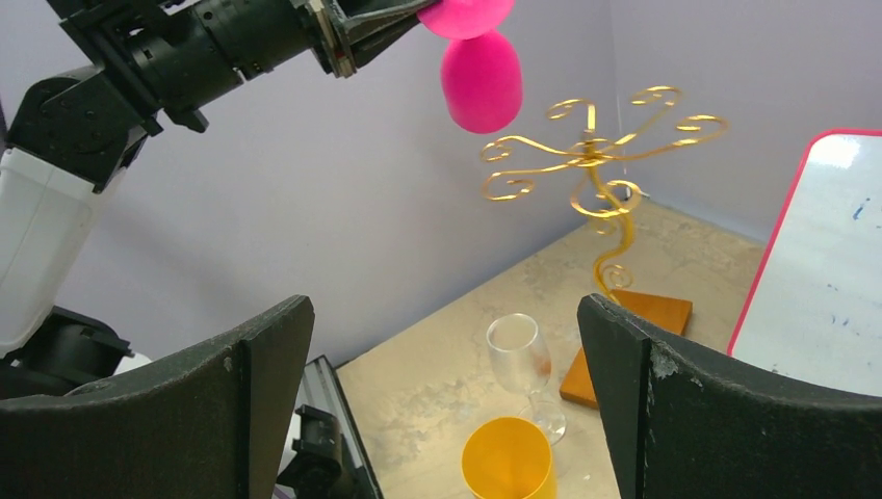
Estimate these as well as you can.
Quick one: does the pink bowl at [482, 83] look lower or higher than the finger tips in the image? The pink bowl at [482, 83] is higher in the image.
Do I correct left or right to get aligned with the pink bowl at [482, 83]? Right, as far as I can tell.
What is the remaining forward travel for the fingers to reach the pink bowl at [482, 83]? 28.3cm.
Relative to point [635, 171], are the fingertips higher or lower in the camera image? In the camera image, the fingertips appear lower than point [635, 171].
